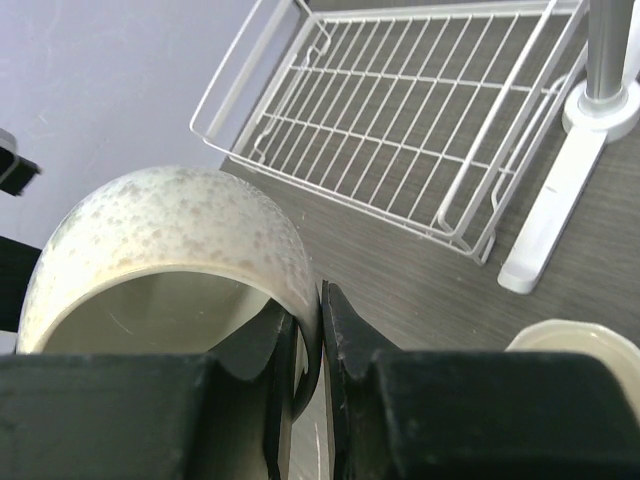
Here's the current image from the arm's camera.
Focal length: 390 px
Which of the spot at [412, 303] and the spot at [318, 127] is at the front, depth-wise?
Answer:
spot at [412, 303]
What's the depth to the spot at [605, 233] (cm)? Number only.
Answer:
33.8
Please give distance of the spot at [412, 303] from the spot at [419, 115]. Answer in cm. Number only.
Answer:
23.7
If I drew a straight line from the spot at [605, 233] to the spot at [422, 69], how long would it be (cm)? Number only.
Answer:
29.9
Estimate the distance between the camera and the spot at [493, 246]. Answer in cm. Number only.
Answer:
39.0
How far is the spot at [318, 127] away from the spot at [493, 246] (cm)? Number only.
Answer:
31.3
